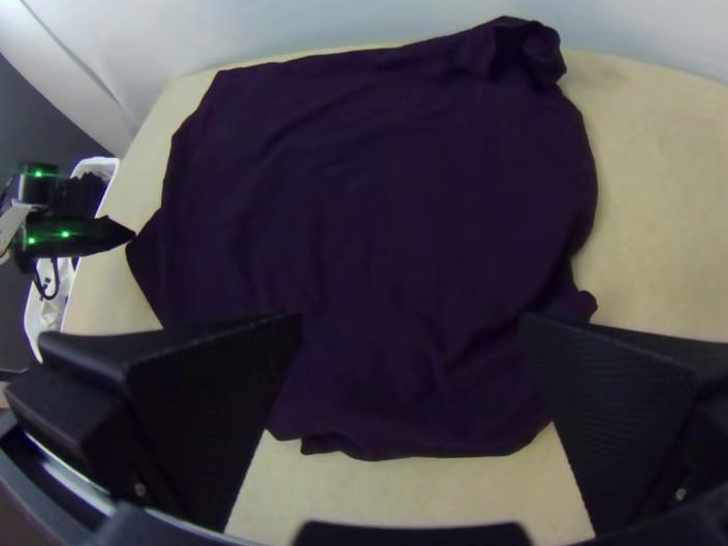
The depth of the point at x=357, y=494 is 28.2 cm.
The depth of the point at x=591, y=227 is 26.7 cm.
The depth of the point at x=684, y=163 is 24.6 cm.
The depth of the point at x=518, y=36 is 29.5 cm.
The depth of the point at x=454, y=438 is 24.6 cm.
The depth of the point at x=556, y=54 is 28.5 cm.
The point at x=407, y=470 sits 27.5 cm from the camera.
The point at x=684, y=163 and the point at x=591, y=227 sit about 15.3 cm from each other.
